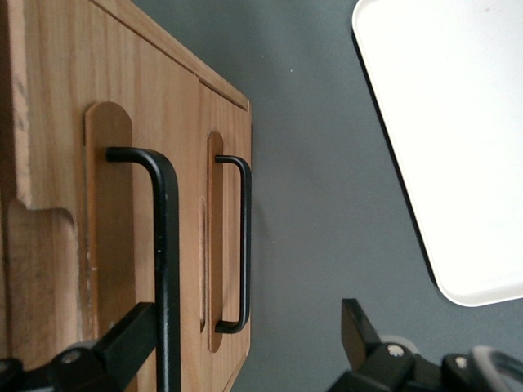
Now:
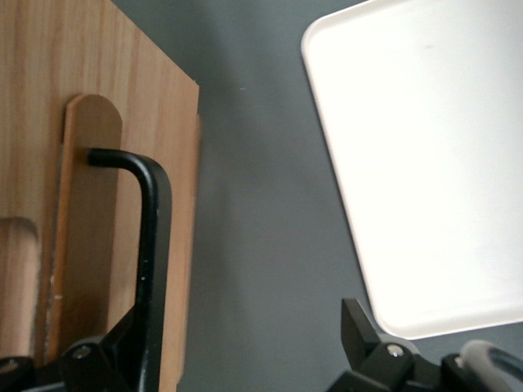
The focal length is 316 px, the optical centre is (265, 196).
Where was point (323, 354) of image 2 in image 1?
[385, 323]
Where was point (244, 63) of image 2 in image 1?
[292, 43]
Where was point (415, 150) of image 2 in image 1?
[474, 120]
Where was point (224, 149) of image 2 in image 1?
[276, 132]
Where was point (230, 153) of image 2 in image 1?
[283, 136]
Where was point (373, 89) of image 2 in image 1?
[427, 60]
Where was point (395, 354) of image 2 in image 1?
on the gripper
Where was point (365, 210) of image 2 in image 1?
[423, 183]
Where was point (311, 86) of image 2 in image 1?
[362, 62]
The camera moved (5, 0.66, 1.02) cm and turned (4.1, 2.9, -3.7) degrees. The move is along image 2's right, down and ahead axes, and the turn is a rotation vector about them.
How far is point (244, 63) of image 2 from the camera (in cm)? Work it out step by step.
Match in image 1: (292, 43)
Lens distortion: small
Corrected for the turn = (292, 43) rotated by (-4.1, -2.9, 3.7) degrees = (284, 72)
Parallax in x = 284 - 244 = 40 px
Pixels from centre = 284 - 265 = 19 px
Depth = (focal length * move right - pixels from centre * move ahead) / parallax = (316 * 5 - 19 * 1.02) / 40 = (1580 - 19.38) / 40 = 1560.62 / 40 = 39.0 cm
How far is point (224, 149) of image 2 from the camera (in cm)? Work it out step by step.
Match in image 1: (276, 132)
Lens distortion: small
Corrected for the turn = (276, 132) rotated by (-4.1, -2.9, 3.7) degrees = (263, 156)
Parallax in x = 263 - 224 = 39 px
Pixels from centre = 263 - 265 = -2 px
Depth = (focal length * move right - pixels from centre * move ahead) / parallax = (316 * 5 - (-2) * 1.02) / 39 = (1580 - (-2.04)) / 39 = 1582.04 / 39 = 40.6 cm
